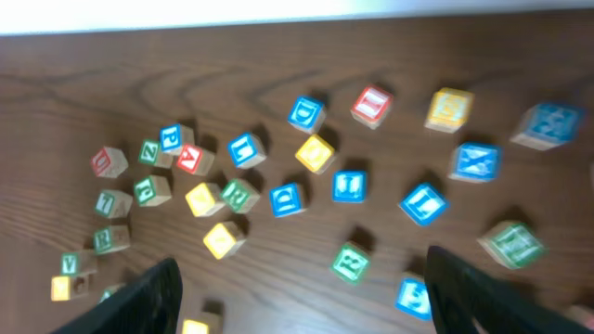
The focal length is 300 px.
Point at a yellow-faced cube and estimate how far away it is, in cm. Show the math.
Pixel: (314, 154)
Opposite edges: (303, 143), (328, 165)
Apparent span = sqrt((328 - 303)**2 + (165 - 143)**2) = 33 px
True span ~ 3.5 cm
Distance from the camera = focal length * true span / apparent span = 300 * 3.5 / 33 = 31.8 cm
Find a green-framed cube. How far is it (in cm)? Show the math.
Pixel: (351, 261)
Opposite edges: (343, 280), (360, 246)
Apparent span = sqrt((360 - 343)**2 + (280 - 246)**2) = 38 px
True span ~ 3.7 cm
Distance from the camera = focal length * true span / apparent span = 300 * 3.7 / 38 = 29.2 cm
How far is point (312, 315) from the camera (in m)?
0.331
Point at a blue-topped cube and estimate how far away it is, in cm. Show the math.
Pixel: (423, 204)
Opposite edges: (410, 217), (437, 192)
Apparent span = sqrt((437 - 410)**2 + (217 - 192)**2) = 37 px
True span ~ 3.5 cm
Distance from the camera = focal length * true span / apparent span = 300 * 3.5 / 37 = 28.4 cm
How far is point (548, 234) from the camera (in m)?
0.276
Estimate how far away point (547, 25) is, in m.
0.297
